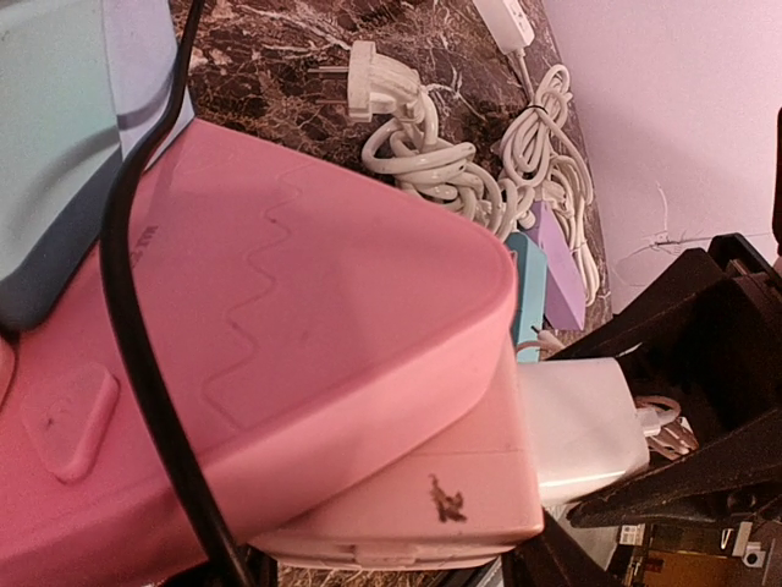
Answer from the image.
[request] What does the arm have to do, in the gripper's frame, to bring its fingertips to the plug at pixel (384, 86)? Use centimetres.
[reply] Left by 0.2 cm; up by 10.0 cm; forward by 10.2 cm.
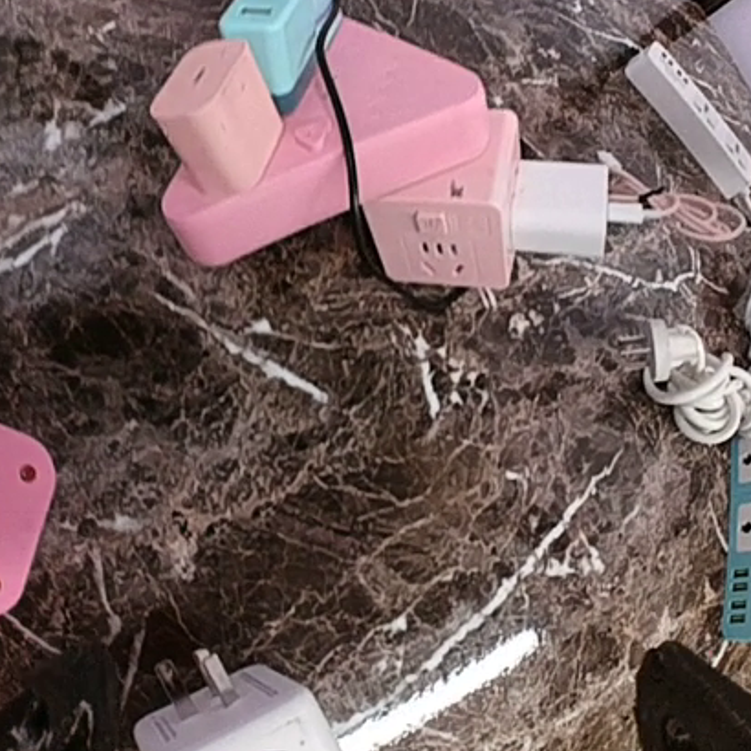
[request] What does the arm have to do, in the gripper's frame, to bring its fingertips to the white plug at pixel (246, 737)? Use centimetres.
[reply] Left by 3.9 cm; down by 7.8 cm; forward by 3.8 cm.
